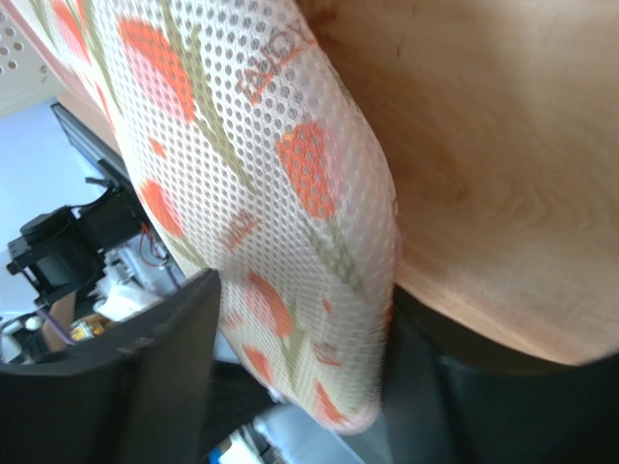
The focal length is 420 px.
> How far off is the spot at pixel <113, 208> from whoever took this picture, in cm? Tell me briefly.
The spot at pixel <113, 208> sits about 48.8 centimeters away.
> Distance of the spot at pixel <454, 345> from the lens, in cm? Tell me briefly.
Close to 8.0 centimeters.
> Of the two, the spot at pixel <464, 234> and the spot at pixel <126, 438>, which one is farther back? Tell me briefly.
My answer is the spot at pixel <464, 234>.
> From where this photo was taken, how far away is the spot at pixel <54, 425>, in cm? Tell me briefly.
It's about 5.2 centimeters away.
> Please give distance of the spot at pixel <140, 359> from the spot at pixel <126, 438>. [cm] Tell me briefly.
Looks like 1.3 centimeters.
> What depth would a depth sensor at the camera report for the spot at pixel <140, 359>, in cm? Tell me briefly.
Its depth is about 7.3 centimeters.
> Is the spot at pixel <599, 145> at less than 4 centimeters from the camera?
Nope.
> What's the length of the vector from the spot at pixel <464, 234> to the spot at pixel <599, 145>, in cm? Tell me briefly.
5.0 centimeters or so.
